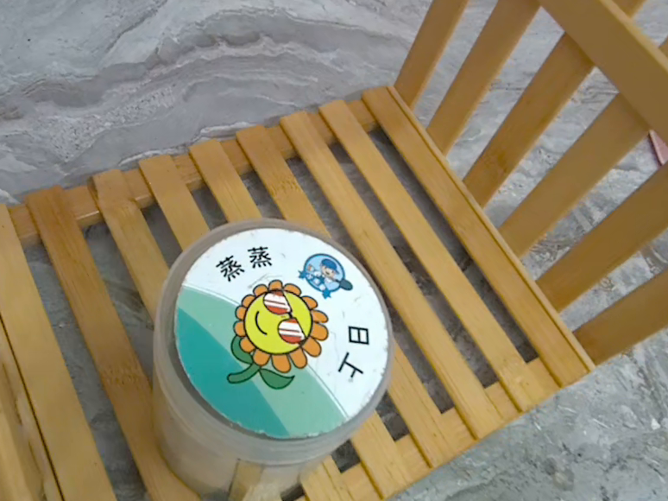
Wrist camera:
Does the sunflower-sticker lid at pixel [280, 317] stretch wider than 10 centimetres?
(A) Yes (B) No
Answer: B
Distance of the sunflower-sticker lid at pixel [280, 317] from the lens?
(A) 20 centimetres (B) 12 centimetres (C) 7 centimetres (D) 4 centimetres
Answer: A
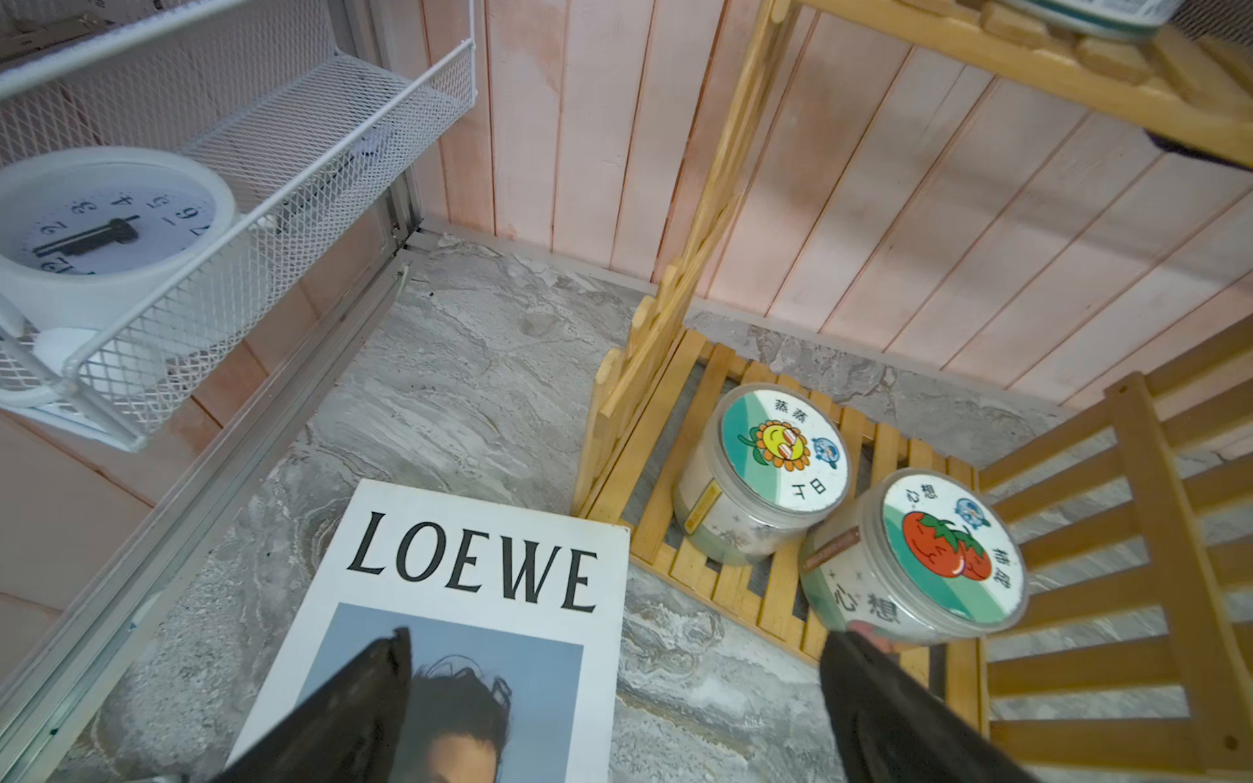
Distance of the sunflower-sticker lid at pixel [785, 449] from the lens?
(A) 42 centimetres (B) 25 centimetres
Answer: B
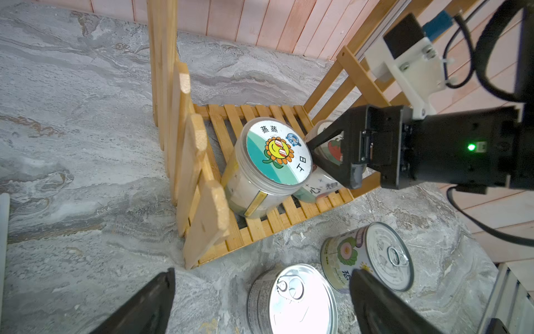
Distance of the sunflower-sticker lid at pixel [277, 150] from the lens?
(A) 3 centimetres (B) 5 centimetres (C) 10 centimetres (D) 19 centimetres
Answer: D
